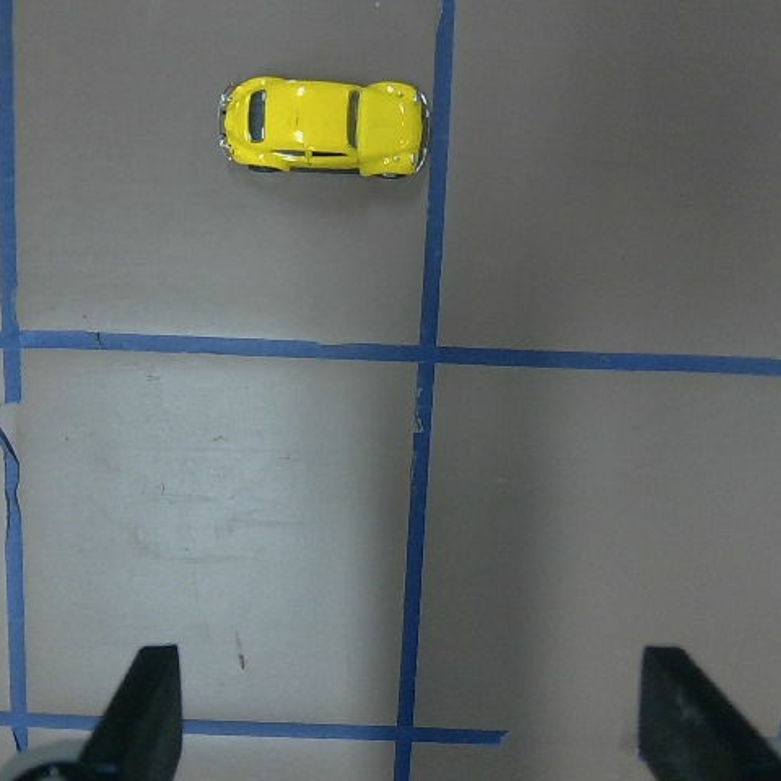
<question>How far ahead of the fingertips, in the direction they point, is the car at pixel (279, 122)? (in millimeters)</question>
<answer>Around 252 millimeters</answer>
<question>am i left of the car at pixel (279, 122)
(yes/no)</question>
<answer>No</answer>
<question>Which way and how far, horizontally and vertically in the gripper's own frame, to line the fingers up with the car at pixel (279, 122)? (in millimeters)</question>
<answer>49 millimeters left / 171 millimeters up</answer>
